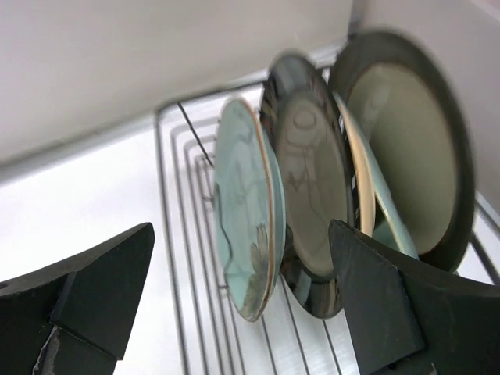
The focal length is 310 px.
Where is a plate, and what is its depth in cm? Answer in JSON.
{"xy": [299, 109], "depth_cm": 25.2}
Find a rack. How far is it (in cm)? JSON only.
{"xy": [289, 343], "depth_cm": 32.7}
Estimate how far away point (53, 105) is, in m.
0.429
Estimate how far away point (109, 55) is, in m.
0.404
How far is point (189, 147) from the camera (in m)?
0.448
